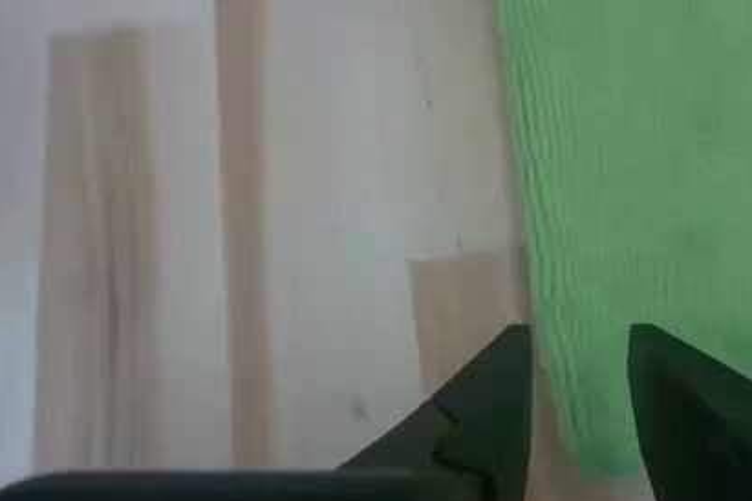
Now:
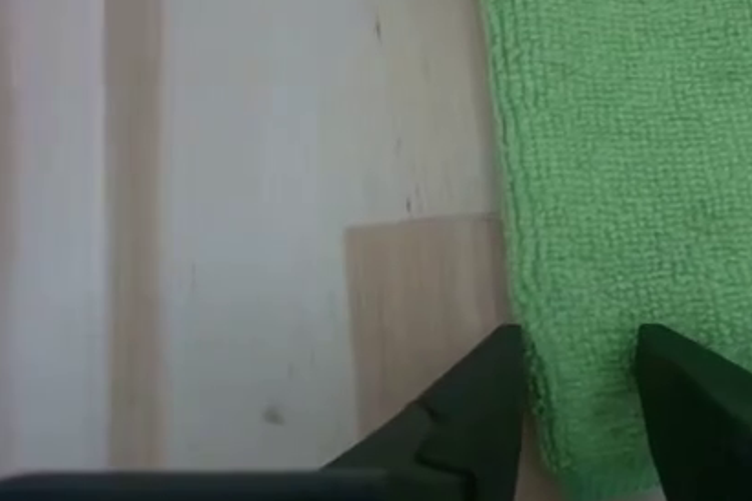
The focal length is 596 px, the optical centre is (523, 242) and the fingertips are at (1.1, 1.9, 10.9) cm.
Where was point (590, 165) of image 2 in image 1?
[596, 203]
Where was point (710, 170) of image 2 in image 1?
[695, 205]
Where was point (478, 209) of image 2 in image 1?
[514, 244]
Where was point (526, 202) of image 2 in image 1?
[544, 233]
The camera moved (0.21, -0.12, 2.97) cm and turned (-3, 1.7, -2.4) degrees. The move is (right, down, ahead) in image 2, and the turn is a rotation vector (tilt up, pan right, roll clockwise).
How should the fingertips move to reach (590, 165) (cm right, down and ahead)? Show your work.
In image 1: (596, 203)
Lens distortion: small
Without the rotation = (596, 203) rotated by (3, -1.7, 2.4) degrees = (581, 174)
Disparity in x = 581 - 590 = -9 px, too small to triangulate
Estimated depth ≈ 11.9 cm
Right of the camera = (x - centre x) · depth / focal length = (590 - 523) · 11.9 / 596 = 1.3 cm
Down from the camera = (y - centre y) · depth / focal length = (165 - 242) · 11.9 / 596 = -1.5 cm
Offset = (right, down, depth) - fingertips = (1.3, -1.5, 11.9) - (1.1, 1.9, 10.9) = (0.2, -3.4, 1.0) cm
Between the fingers? no
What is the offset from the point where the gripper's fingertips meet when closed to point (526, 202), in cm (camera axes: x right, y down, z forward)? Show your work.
In image 1: (544, 233)
Lens distortion: small
Without the rotation = (544, 233) rotated by (3, -1.7, 2.4) degrees = (527, 202)
Disparity in x = 527 - 526 = 1 px, too small to triangulate
Estimated depth ≈ 11.6 cm
Right of the camera = (x - centre x) · depth / focal length = (526 - 523) · 11.6 / 596 = 0.1 cm
Down from the camera = (y - centre y) · depth / focal length = (202 - 242) · 11.6 / 596 = -0.8 cm
Offset = (right, down, depth) - fingertips = (0.1, -0.8, 11.6) - (1.1, 1.9, 10.9) = (-1.0, -2.7, 0.7) cm
Between the fingers? no
